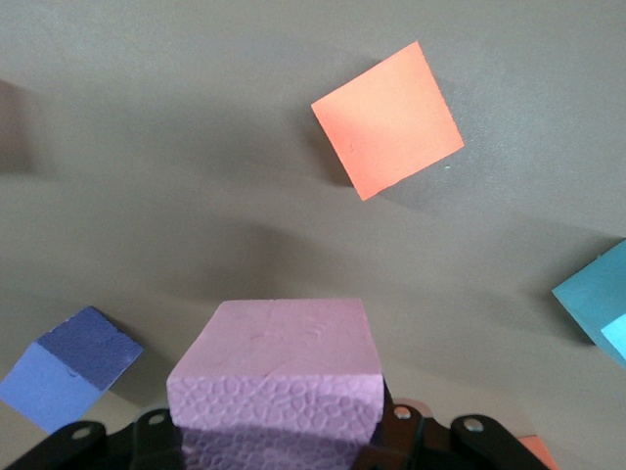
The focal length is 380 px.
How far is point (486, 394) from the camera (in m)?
0.297
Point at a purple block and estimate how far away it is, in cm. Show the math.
Pixel: (72, 364)
Edge pixels: (37, 341), (98, 398)
Apparent size = sqrt((98 - 37)^2 + (398 - 341)^2) = 83 px
Real size ≈ 5.7 cm
Distance = focal length * real size / apparent size = 380 * 5.7 / 83 = 26.1 cm
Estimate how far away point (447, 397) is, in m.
0.301
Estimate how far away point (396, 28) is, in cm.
23.7
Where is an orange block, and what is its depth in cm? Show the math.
Pixel: (387, 122)
Edge pixels: (336, 151), (441, 93)
Apparent size = sqrt((441 - 336)^2 + (151 - 93)^2) = 120 px
Real size ≈ 6.0 cm
Distance = focal length * real size / apparent size = 380 * 6.0 / 120 = 19.0 cm
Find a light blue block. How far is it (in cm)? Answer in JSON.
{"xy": [592, 294], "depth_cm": 24.0}
